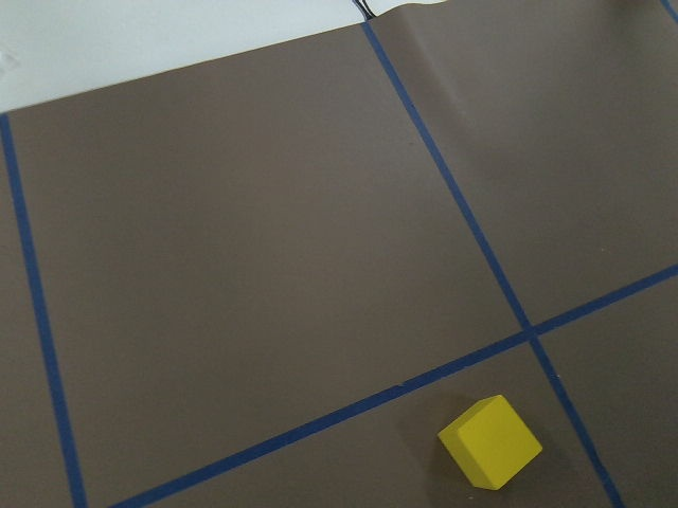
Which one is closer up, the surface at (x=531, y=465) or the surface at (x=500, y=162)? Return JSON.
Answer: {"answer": "surface at (x=531, y=465)"}
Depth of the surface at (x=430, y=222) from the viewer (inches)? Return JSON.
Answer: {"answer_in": 19.4}
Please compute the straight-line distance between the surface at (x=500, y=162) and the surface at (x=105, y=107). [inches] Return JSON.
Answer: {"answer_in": 16.4}
